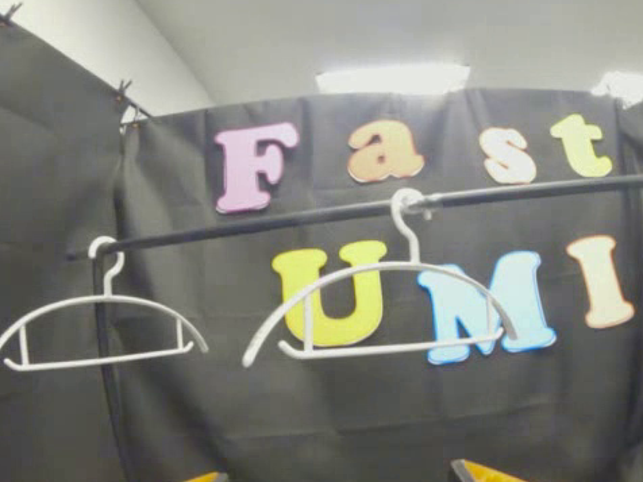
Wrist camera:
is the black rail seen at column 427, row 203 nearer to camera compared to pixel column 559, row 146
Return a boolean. True
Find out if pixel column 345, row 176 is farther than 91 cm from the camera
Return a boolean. True
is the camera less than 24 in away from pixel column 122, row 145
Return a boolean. False
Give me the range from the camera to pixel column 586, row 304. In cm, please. 106.7 cm
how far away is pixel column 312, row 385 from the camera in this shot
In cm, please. 108.4 cm
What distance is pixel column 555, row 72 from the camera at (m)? 2.664 m
